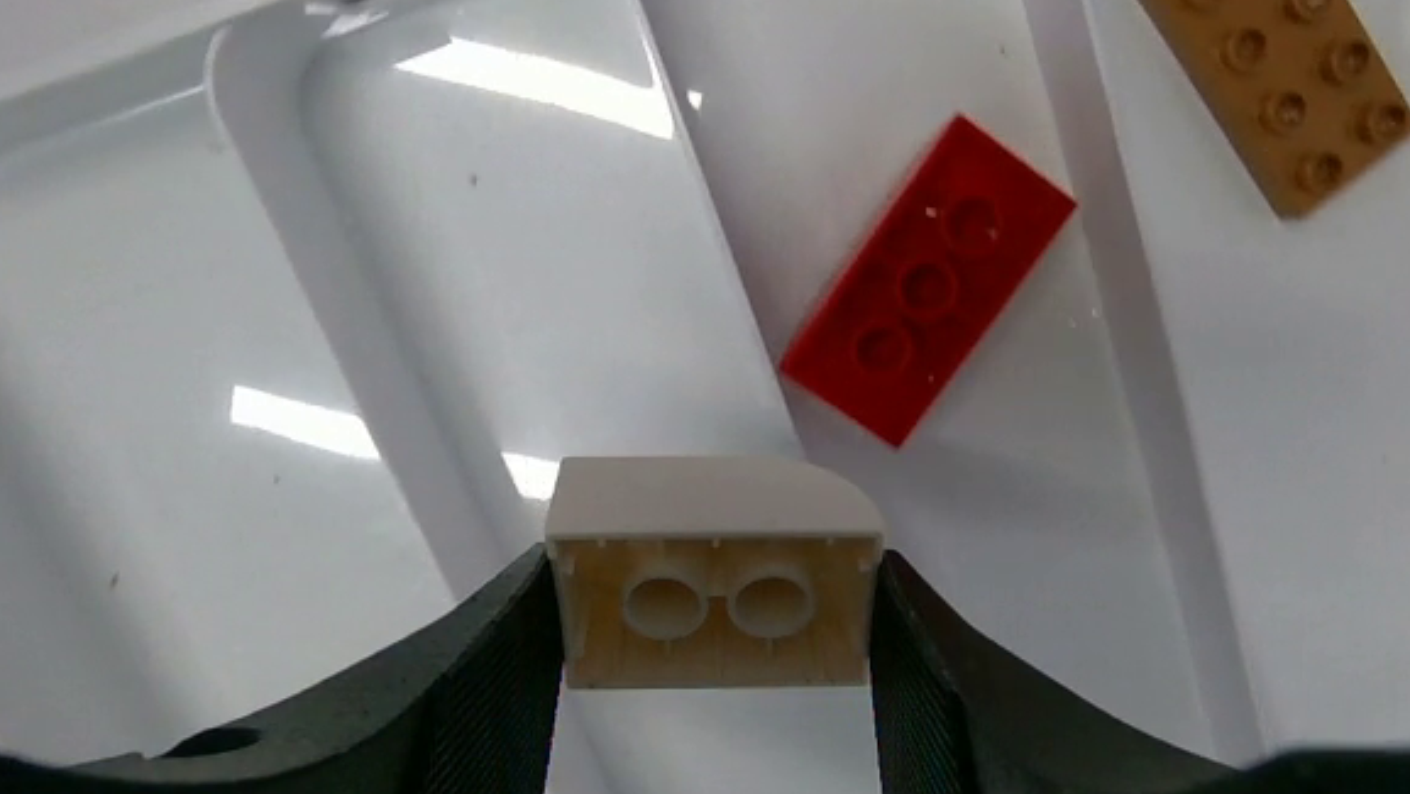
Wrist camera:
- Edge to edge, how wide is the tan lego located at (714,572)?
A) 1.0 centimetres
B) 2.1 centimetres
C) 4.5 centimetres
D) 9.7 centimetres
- C)
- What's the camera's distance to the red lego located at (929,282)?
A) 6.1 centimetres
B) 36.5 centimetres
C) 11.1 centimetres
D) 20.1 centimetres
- D)
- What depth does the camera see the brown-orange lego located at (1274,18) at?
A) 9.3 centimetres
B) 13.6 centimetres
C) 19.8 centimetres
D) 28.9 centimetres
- C)
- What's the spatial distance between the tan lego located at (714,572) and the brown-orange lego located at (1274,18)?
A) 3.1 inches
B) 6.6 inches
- B)
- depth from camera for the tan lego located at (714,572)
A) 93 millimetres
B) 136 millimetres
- B)
